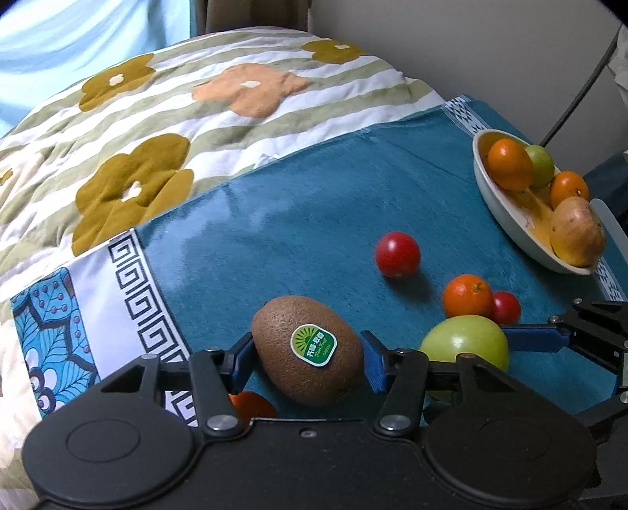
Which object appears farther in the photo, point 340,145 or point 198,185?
point 198,185

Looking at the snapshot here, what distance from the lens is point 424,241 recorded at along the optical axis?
0.718 ft

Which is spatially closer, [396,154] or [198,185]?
[396,154]

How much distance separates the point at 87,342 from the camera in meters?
0.150

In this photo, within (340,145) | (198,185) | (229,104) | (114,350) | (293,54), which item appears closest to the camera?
(114,350)

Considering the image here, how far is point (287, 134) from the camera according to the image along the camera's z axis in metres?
0.565

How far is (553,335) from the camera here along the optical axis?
12.4 centimetres

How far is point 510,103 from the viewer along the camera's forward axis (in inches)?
25.49

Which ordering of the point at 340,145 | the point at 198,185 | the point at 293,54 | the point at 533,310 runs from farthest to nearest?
the point at 293,54, the point at 198,185, the point at 340,145, the point at 533,310

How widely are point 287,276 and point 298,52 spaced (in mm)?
913

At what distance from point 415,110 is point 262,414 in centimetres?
76.6

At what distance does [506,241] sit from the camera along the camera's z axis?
0.228 meters

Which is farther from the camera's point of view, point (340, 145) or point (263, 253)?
point (340, 145)

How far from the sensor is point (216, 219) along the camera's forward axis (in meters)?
0.206

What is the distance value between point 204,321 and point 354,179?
0.165 meters

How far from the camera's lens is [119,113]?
0.545 metres

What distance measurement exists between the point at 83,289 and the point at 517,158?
0.403m

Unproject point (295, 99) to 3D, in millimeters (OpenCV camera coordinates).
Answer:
(-31, -417, 623)

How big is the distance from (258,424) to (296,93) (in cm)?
75.1

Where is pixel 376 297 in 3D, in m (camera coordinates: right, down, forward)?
(0.045, 0.017, 0.192)

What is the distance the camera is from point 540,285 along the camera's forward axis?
0.210 meters

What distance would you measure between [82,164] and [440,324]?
0.711 meters

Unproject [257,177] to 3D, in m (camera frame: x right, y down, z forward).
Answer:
(-0.042, -0.078, 0.231)
